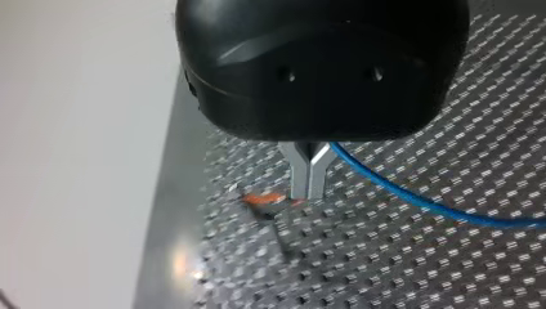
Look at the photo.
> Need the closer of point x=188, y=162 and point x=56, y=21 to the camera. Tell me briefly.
Should be point x=188, y=162.
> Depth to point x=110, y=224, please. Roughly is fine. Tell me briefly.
About 384 mm from the camera.
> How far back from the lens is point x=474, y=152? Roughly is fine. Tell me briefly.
384 mm or so.
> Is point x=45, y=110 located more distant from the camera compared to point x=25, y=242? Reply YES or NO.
YES
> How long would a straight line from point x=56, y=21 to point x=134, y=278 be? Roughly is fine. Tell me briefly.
They're about 355 mm apart.
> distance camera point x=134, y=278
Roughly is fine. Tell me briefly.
The camera is 359 mm from point x=134, y=278.
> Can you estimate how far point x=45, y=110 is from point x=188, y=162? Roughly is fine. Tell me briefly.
Roughly 186 mm.
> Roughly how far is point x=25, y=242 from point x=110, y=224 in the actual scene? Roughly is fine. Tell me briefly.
Around 84 mm, point to point.
